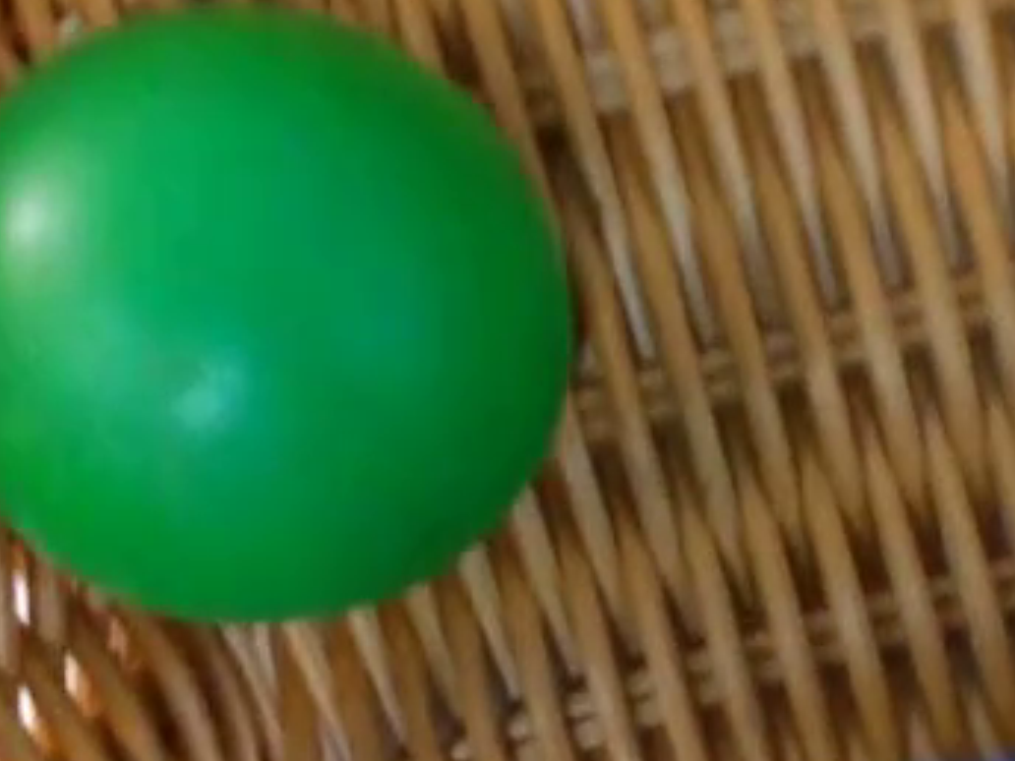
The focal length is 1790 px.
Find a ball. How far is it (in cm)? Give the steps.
Location: (246, 299)
Endpoints: (203, 9), (284, 617)
Size in pixels = sqrt((284 - 203)**2 + (617 - 9)**2) = 613 px
Actual size ~ 4.0 cm
Distance = focal length * actual size / size in pixels = 1790 * 4.0 / 613 = 11.7 cm
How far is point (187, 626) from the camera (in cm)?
14.7
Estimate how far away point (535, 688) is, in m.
0.150
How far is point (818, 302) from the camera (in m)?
0.147
